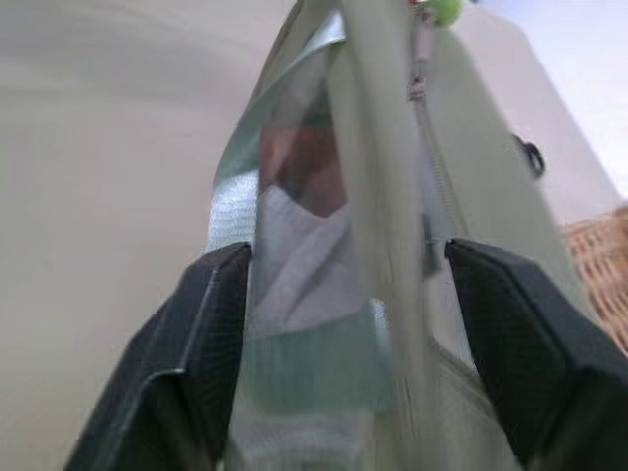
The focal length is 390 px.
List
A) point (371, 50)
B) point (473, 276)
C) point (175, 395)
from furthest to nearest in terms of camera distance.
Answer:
point (371, 50), point (473, 276), point (175, 395)

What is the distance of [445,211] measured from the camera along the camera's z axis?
4.29 inches

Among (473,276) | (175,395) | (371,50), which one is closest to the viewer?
(175,395)

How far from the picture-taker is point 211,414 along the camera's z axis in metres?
0.067

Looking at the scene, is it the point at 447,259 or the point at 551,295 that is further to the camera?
the point at 447,259

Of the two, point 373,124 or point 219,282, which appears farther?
point 373,124

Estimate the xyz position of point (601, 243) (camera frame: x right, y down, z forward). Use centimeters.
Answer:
(22.3, 0.7, 29.3)

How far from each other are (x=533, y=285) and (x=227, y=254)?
2.42 inches

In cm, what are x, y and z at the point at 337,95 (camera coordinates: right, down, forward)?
(0.8, -4.2, 11.6)

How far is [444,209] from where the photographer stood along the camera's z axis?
109mm

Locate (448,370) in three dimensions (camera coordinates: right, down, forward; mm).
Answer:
(30, 29, 83)

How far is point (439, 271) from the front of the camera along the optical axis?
95 millimetres

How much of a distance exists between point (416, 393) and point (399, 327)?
14mm

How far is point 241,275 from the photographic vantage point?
8.7cm

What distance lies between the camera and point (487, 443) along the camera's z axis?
7.7cm

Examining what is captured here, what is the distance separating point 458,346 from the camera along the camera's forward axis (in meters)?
0.086

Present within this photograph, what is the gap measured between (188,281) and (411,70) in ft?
0.320

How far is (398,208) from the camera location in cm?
9.8

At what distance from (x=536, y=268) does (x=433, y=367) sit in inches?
1.16

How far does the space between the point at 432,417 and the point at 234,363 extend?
4.3 centimetres

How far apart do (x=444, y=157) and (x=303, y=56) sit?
59 millimetres

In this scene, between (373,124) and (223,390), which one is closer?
(223,390)

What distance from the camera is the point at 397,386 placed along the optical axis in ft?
0.275
